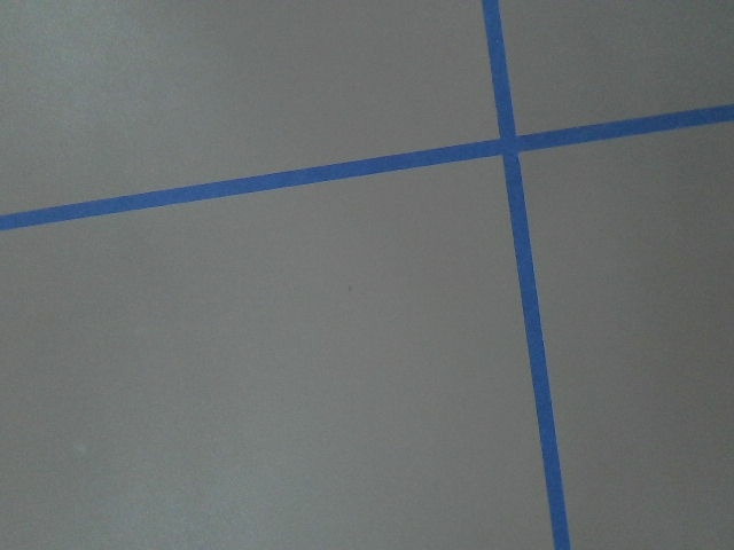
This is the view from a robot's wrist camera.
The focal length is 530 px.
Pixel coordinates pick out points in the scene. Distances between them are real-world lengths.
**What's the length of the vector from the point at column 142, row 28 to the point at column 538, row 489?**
About 39.6 cm apart.

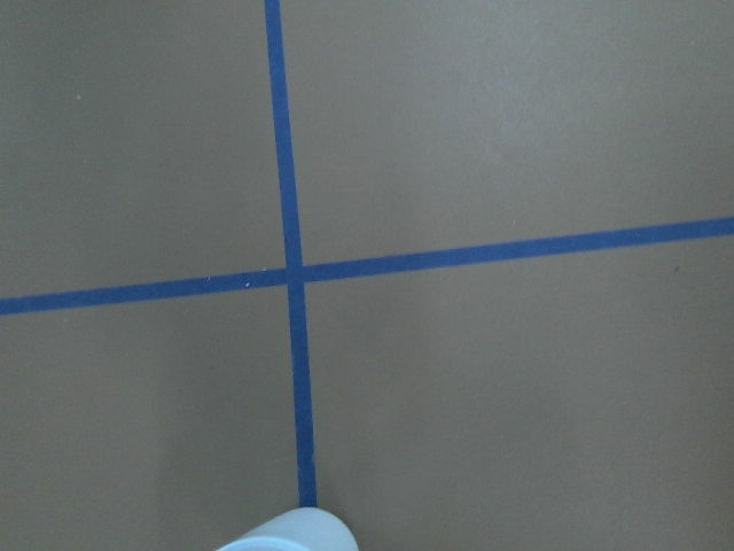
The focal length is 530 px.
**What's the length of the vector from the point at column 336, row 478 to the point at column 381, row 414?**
About 4.2 cm apart.

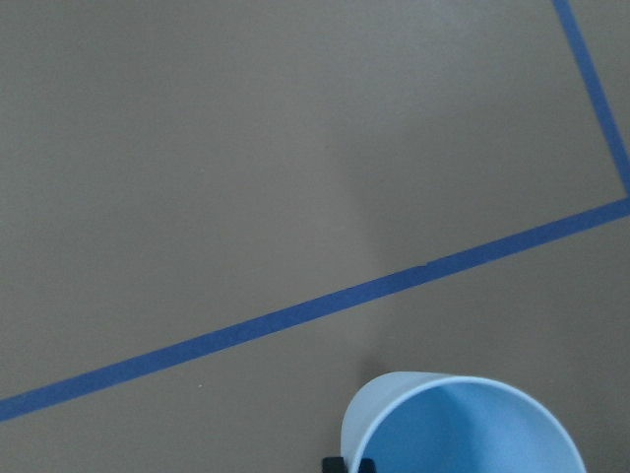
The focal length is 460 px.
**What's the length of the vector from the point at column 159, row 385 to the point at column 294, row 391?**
About 6.9 cm apart.

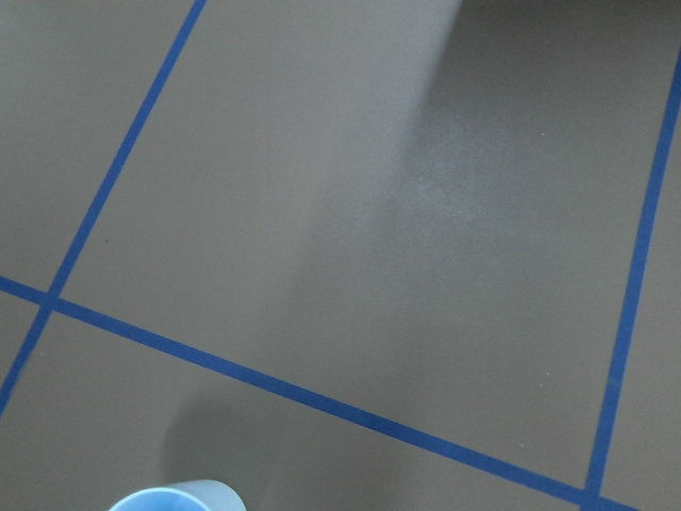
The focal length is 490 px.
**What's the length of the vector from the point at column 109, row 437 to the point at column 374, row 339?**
About 19.5 cm apart.

